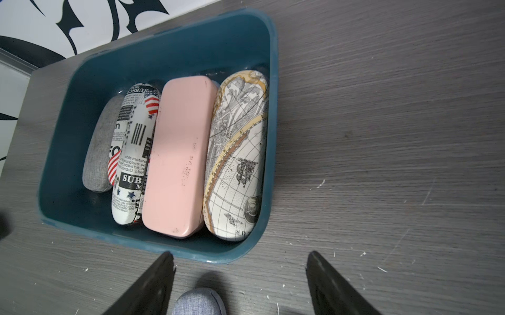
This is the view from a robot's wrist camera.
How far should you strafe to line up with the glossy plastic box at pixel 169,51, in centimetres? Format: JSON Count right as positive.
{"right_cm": -10.8}
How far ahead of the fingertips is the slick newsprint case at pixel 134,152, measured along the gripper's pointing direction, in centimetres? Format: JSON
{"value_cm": 12.1}
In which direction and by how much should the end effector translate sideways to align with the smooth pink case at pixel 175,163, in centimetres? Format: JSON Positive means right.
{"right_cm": -7.3}
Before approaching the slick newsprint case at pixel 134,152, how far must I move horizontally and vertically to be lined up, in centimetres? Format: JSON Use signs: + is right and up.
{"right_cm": -12.7, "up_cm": 0.3}
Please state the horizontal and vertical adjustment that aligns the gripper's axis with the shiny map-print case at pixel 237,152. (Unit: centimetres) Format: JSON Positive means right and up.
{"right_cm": -0.6, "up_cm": 2.0}
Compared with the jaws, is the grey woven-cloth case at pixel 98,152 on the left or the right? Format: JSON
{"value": "left"}
